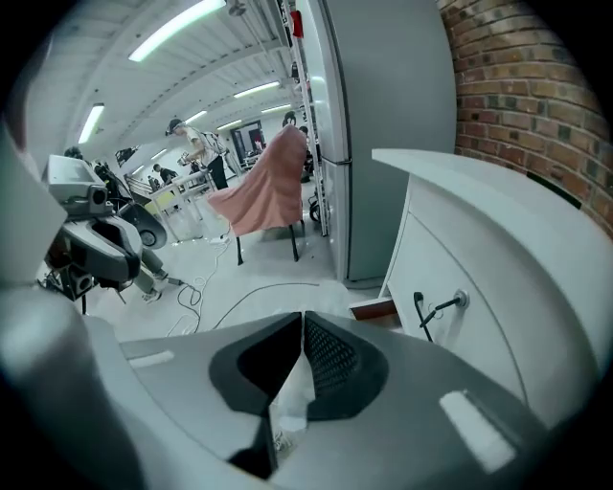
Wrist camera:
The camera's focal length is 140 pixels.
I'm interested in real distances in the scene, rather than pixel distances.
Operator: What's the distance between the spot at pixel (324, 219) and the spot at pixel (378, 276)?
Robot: Somewhere around 0.62 metres.
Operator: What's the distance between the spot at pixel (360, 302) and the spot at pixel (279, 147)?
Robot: Somewhere around 0.78 metres.
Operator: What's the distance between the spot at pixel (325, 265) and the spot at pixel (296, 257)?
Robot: Somewhere around 0.23 metres.
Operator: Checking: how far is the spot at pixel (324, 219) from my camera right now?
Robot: About 1.20 metres from the camera.
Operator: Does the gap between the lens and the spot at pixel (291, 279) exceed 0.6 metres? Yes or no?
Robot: Yes
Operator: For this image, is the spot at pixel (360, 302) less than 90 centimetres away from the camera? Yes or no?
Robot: Yes
